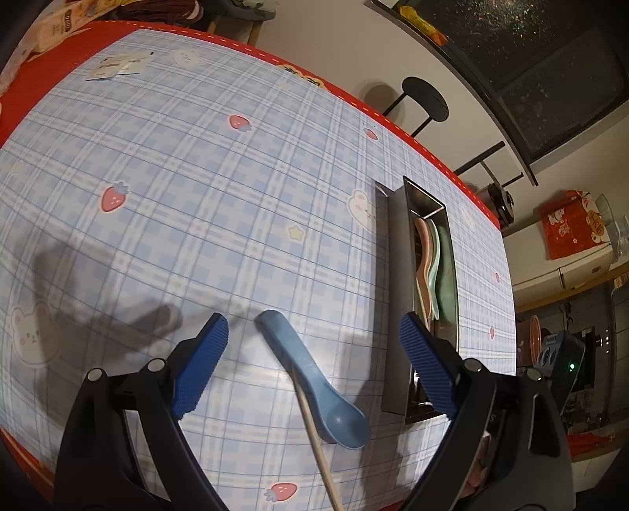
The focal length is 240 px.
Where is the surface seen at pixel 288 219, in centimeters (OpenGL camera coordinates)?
(-2.4, 3.1, -22.8)

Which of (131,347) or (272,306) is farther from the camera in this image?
(272,306)

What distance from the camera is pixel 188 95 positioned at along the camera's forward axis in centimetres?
21.6

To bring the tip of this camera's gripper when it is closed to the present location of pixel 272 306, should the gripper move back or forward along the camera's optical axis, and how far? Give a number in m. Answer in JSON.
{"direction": "forward", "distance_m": 0.063}

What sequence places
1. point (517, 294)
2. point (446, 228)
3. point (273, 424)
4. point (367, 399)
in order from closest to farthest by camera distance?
point (273, 424) < point (367, 399) < point (446, 228) < point (517, 294)

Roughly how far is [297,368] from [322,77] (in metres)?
1.21

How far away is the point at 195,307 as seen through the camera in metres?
0.16

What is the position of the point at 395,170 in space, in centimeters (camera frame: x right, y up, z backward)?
(13.0, 13.2, -36.0)

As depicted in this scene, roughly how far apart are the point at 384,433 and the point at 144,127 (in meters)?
0.41

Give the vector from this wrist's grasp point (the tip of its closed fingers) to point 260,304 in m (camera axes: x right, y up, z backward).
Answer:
(-0.043, -0.007, -0.058)

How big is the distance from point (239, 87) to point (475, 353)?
0.55m

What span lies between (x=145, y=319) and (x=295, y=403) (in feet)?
0.44

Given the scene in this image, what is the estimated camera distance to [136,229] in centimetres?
15.4

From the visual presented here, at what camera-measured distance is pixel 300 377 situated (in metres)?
0.18

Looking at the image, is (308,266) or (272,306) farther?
(308,266)

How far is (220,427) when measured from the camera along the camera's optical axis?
136 millimetres

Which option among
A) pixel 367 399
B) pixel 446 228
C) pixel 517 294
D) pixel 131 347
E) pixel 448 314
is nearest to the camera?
pixel 131 347

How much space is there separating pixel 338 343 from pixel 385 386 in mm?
74

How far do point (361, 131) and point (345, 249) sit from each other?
22.4 cm

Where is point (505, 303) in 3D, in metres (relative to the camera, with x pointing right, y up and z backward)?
(0.476, -0.126, -0.457)

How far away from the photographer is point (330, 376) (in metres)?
0.20

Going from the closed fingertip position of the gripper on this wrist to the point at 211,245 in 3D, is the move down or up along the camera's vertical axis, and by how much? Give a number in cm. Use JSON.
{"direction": "up", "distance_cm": 4.1}

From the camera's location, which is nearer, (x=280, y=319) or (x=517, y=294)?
(x=280, y=319)

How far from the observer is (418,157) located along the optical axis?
430 mm

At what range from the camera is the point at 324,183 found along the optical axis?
0.881 feet

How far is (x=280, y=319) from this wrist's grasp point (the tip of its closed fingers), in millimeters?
58

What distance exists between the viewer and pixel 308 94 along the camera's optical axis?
325 mm
